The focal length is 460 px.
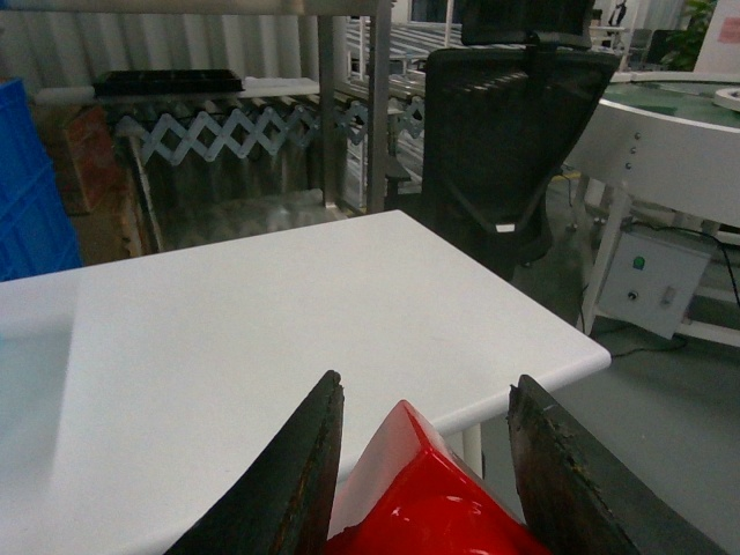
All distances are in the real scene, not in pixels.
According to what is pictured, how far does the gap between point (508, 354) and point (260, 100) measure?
1528 millimetres

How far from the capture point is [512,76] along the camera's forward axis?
1103 mm

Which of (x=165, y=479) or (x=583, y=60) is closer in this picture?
(x=165, y=479)

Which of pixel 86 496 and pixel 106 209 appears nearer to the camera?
pixel 86 496

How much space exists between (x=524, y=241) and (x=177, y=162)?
116.6 centimetres

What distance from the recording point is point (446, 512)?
74mm

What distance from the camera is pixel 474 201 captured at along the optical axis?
1.33 meters

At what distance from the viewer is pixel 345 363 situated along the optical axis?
51.8cm

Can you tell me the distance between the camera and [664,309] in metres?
1.53

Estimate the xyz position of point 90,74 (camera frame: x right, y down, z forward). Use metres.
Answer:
(-1.173, -0.884, 1.907)

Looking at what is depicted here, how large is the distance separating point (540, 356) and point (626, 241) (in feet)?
3.93

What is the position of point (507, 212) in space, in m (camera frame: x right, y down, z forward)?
(0.382, -0.224, 1.358)

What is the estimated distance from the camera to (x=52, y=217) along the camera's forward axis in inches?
36.36

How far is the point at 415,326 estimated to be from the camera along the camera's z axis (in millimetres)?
580

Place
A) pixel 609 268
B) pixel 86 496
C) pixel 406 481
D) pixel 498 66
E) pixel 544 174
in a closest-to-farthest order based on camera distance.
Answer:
pixel 406 481, pixel 86 496, pixel 498 66, pixel 544 174, pixel 609 268

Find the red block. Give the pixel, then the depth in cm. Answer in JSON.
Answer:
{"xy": [434, 509], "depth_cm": 7.4}

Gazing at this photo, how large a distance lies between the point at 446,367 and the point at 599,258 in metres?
1.31

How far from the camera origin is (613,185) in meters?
1.49
